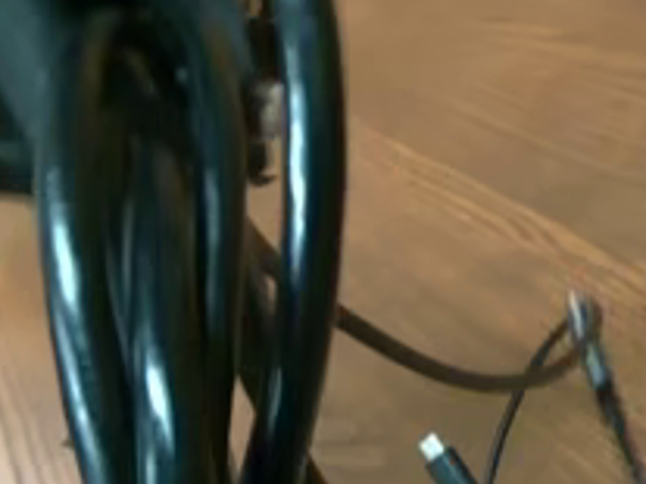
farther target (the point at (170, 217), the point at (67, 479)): The point at (67, 479)
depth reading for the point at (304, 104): 82 millimetres
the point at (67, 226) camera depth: 75 millimetres
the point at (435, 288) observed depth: 600 millimetres
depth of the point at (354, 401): 578 millimetres
